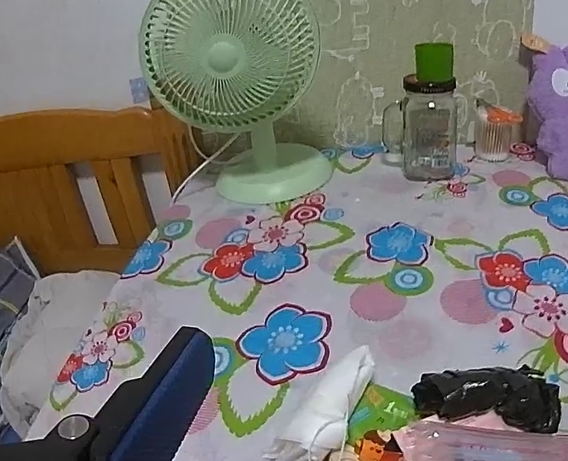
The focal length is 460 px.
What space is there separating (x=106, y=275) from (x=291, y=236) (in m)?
0.303

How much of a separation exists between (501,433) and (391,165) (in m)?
0.483

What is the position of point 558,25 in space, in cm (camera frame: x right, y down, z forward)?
(41.8, -32.6, 57.5)

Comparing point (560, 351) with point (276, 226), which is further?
point (276, 226)

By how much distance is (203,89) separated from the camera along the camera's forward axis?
50.6 centimetres

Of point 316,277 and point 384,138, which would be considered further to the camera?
point 384,138

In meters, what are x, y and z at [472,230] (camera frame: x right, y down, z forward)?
(0.212, 0.002, 0.491)

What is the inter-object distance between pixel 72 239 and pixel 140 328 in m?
0.594

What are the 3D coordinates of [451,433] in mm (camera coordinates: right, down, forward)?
(96, 126, 248)

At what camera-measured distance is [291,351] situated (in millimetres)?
387

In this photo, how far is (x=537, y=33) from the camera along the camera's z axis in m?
0.591

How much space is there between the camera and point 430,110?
0.562 metres

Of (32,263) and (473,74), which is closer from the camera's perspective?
(473,74)

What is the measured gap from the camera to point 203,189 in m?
0.684

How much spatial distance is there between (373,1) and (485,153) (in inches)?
11.50

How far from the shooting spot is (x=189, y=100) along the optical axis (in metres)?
0.522

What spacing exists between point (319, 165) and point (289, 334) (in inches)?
12.41

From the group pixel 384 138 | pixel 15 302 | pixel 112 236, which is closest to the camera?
pixel 384 138

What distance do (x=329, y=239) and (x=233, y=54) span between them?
0.234 metres

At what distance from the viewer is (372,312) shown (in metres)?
0.411

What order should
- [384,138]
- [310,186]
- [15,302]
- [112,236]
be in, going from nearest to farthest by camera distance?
[310,186]
[384,138]
[15,302]
[112,236]

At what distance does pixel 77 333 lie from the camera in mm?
565

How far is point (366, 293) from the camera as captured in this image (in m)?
0.435
